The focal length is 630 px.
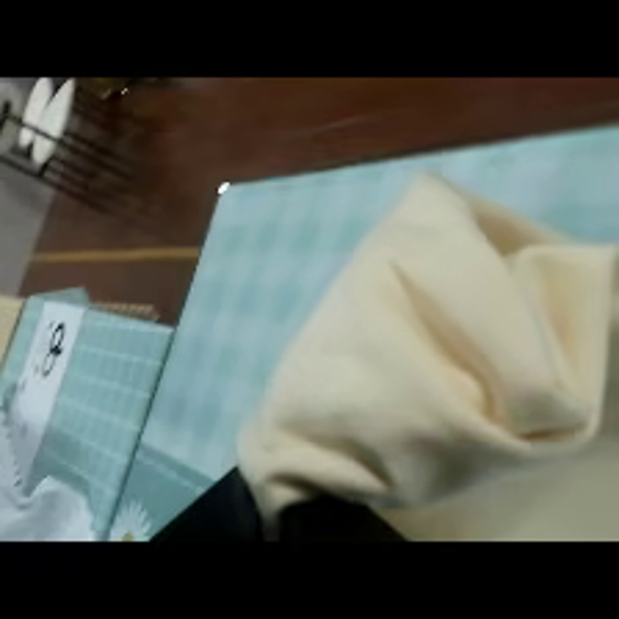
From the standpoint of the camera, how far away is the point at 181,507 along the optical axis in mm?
800

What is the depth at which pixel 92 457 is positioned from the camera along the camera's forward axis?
3.392 ft

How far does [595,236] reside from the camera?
1.523 ft

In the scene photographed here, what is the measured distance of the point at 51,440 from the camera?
1.193m

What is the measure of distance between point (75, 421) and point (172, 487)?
37.5 cm

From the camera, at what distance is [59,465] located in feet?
3.700

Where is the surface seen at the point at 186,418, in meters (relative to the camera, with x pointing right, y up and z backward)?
(-0.110, -0.100, -0.848)

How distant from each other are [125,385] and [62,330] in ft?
1.191

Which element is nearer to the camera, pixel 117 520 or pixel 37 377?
pixel 117 520

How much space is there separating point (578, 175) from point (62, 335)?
105.1 centimetres

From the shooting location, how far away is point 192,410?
0.841 metres

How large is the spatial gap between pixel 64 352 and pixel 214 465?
1.998ft

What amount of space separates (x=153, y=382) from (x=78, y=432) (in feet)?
0.807

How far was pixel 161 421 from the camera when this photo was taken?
0.897 m

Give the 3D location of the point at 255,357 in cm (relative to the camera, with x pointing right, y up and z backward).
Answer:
(-1.6, -1.7, -75.9)

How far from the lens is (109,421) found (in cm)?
102.6

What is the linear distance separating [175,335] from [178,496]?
9.44 inches

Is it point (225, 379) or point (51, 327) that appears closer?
point (225, 379)

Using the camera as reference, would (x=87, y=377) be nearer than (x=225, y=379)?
No

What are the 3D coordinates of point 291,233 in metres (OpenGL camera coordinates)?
(0.028, 0.134, -0.766)

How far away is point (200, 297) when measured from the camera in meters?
0.902
